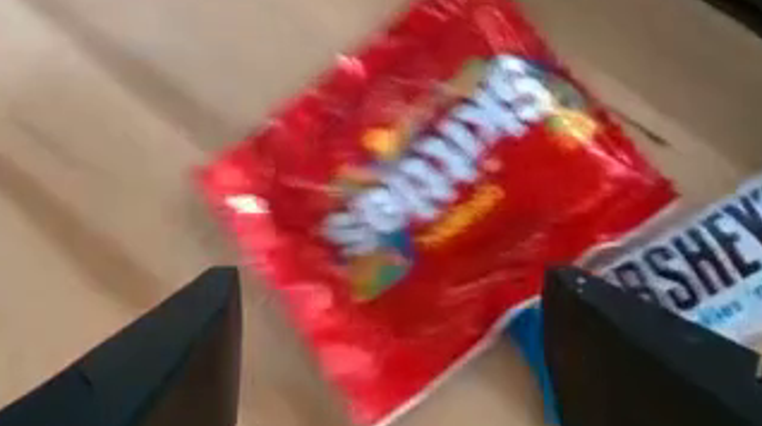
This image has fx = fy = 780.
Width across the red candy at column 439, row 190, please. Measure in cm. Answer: Around 8.1 centimeters across.
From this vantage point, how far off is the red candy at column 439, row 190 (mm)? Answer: I'd estimate 169 millimeters.
